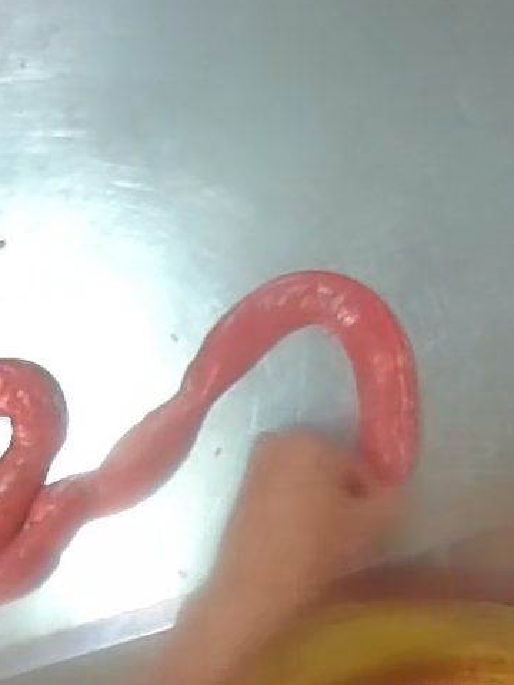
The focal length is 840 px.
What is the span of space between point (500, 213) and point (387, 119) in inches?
3.58

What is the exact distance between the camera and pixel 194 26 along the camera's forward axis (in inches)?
21.12

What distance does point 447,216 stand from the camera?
52.4 cm

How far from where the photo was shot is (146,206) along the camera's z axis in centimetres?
53.7

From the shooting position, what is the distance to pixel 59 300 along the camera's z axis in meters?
0.541

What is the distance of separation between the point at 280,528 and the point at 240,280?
0.177 meters

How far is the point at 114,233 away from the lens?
536 mm

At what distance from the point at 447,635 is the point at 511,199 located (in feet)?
0.947

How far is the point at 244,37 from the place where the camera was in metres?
0.537

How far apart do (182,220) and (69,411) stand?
14.1 cm

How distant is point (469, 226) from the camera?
0.523 m

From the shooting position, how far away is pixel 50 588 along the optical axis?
1.743 ft

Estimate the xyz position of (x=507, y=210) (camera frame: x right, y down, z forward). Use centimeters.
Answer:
(15.7, -8.2, 52.6)

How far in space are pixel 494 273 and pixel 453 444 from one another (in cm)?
11.0

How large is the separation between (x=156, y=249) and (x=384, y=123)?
0.529ft

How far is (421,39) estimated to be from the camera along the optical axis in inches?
20.80

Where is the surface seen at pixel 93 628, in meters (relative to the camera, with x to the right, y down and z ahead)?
(-0.103, 0.181, 0.526)

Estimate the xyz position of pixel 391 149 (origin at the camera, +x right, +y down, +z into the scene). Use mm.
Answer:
(84, -119, 528)
